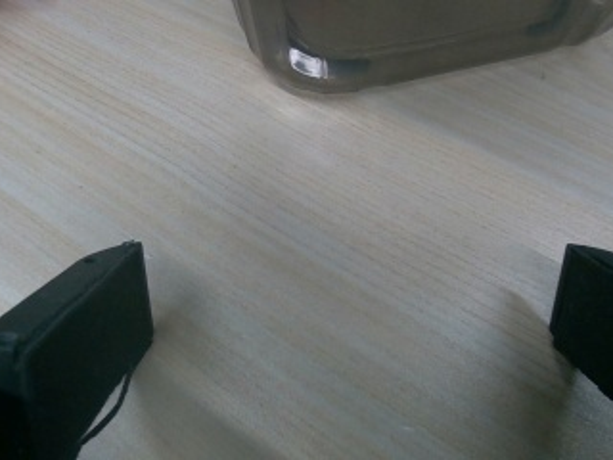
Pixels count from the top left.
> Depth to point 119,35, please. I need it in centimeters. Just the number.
14.4
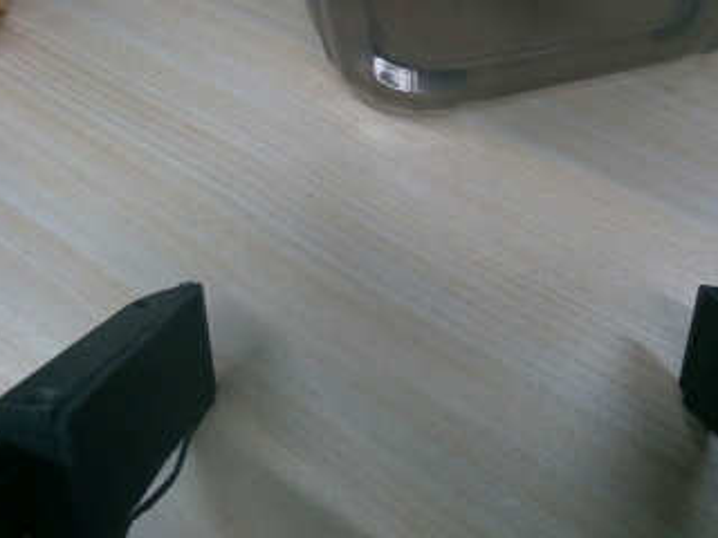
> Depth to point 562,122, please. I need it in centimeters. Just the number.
12.4
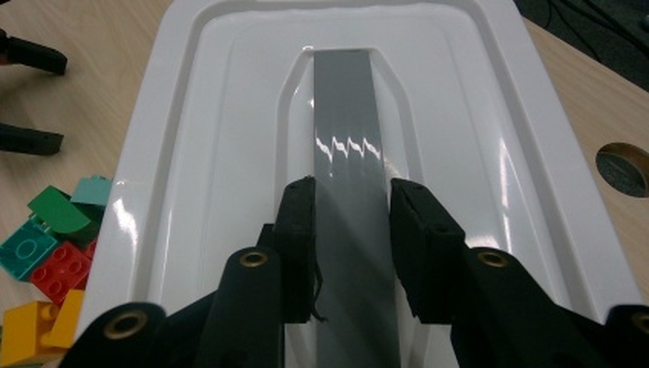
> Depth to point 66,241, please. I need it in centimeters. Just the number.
23.2
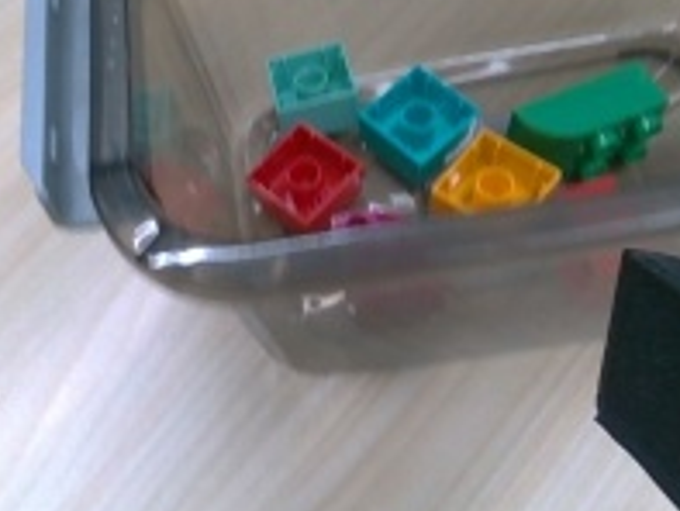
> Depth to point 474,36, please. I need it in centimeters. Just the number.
32.2
